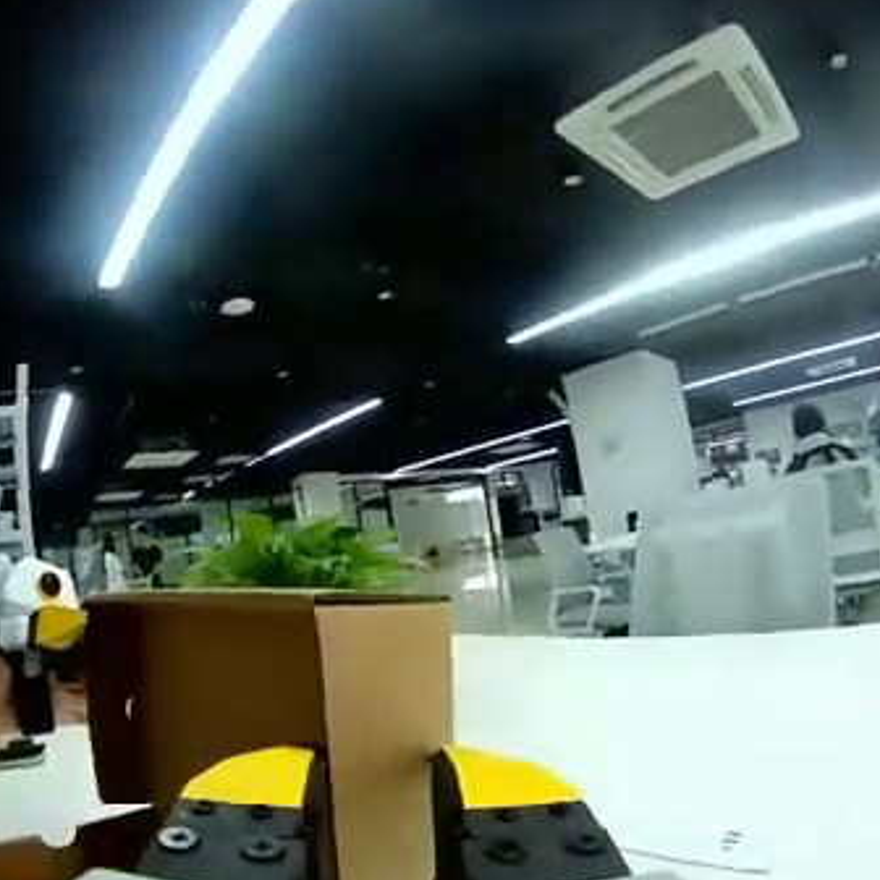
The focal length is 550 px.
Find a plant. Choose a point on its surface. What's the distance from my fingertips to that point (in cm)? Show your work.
Where the fingertips would meet: pixel (404, 726), depth ≈ 12.8 cm
Plant: pixel (305, 553), depth ≈ 81.0 cm
Forward = object depth - fingertip depth = 81.0 - 12.8 = 68.2 cm
Right of the fingertips ≈ -9.0 cm
Down from the fingertips ≈ 2.3 cm
Straight-line distance = √(forward² + right² + down²) = √(68.2² + (-9.0)² + 2.3²) = 68.8 cm
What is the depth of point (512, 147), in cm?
203.2
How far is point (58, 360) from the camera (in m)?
3.480
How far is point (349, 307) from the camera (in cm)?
352.8
